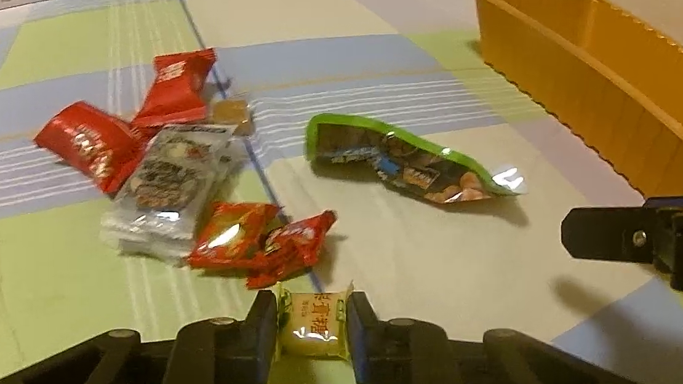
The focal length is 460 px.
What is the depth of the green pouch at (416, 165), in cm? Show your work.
Actual span ≈ 10.6 cm
Opposite edges: (305, 132), (517, 195)
Span in pixels = √((517 − 305)² + (195 − 132)²) = 221 px
Depth = focal length × actual span ÷ span in pixels = 460 × 10.6 ÷ 221 = 22.1 cm
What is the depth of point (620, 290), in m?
0.189
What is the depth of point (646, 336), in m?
0.168
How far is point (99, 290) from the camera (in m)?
0.176
